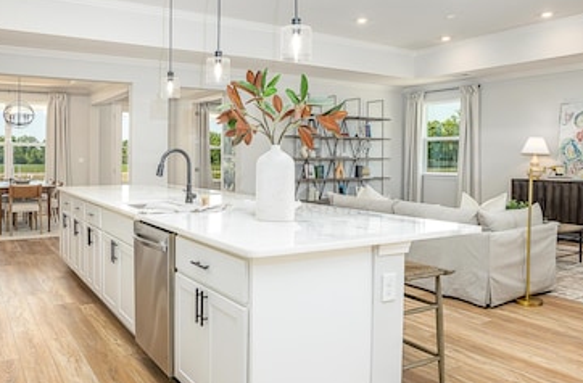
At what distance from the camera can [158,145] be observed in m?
7.09

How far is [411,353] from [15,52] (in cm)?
561

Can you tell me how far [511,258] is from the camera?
4.39 m

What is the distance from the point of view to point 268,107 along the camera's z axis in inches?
99.1

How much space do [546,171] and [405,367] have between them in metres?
5.78

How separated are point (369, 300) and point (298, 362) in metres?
0.43

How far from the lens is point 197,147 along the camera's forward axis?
897 centimetres

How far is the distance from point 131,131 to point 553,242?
5124 millimetres

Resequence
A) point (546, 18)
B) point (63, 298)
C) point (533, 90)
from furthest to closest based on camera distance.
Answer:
point (533, 90) → point (546, 18) → point (63, 298)

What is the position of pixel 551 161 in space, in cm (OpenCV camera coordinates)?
(370, -44, 766)

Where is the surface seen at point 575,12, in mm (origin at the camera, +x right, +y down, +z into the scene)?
(3310, -2103, 6189)

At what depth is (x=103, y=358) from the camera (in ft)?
10.4

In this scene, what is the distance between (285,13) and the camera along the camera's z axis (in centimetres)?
625

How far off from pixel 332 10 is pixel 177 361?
4.68 metres

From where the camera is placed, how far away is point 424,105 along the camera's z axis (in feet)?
30.6

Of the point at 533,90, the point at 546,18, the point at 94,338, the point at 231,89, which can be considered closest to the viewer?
the point at 231,89

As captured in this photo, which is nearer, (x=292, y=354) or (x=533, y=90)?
(x=292, y=354)

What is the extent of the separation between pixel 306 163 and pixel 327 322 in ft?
20.7

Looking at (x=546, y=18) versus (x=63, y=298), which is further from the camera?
(x=546, y=18)

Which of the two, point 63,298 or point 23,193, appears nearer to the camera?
point 63,298

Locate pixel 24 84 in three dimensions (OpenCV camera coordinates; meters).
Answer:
(-5.13, -2.06, 9.86)

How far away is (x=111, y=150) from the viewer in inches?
409

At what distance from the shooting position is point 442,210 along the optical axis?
4.35 metres
